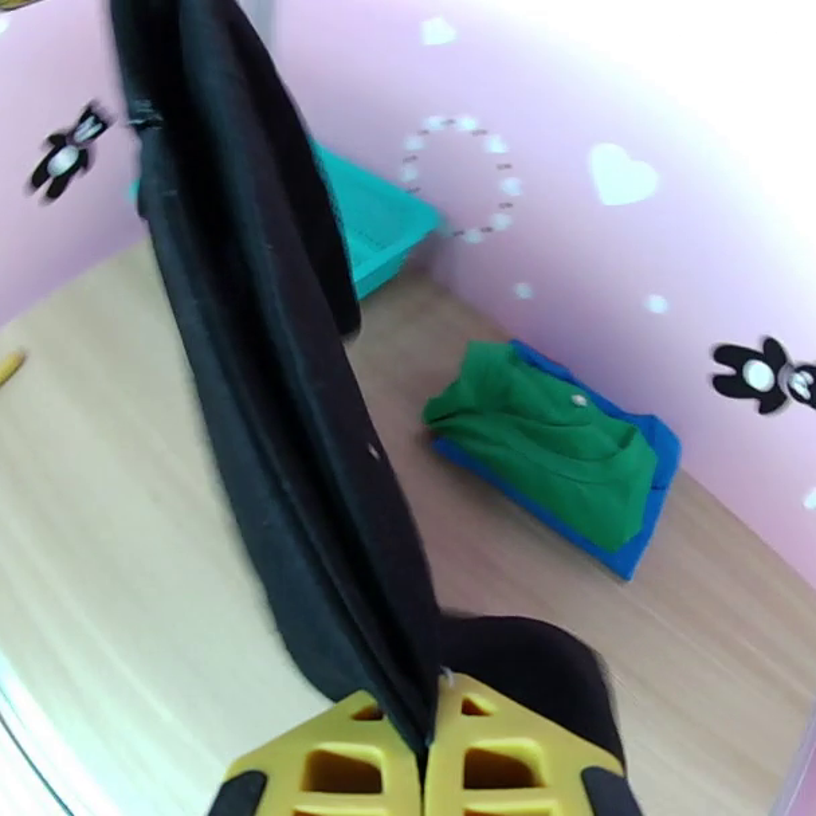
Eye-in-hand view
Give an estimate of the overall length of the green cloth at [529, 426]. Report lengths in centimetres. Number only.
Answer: 23.3
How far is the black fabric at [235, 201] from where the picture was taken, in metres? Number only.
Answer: 0.065
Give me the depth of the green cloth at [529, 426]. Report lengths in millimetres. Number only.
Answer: 565
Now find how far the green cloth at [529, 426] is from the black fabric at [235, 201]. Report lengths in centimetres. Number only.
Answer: 51.9
